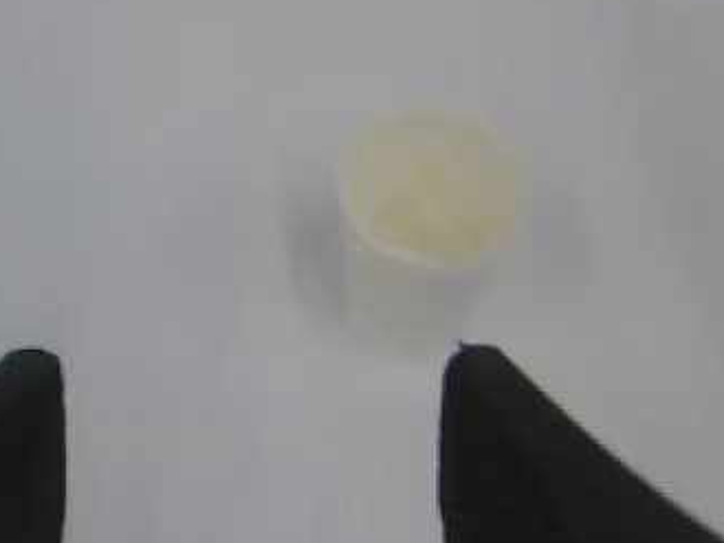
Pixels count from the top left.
Find a paper cup. Give the pixel, then the depth in centimeters.

(430,229), 41.0 cm

Less than 100 cm between the lens and the spot at pixel (412,399)? Write 1 for yes and 0 for no.

1

Roughly how far is the spot at pixel (423,372) from the spot at pixel (450,36) in the actual scene? (in centimeters) Leave out the unit.

19.7

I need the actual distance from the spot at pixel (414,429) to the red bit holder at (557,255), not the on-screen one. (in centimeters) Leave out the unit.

no red bit holder visible

